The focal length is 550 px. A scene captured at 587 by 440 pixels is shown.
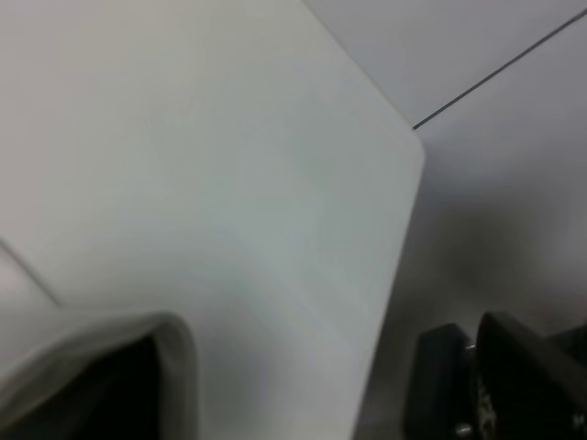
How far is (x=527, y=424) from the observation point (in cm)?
8.5

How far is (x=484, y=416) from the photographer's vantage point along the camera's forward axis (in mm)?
101

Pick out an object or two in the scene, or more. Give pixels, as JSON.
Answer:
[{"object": "shirt", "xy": [93, 362]}]
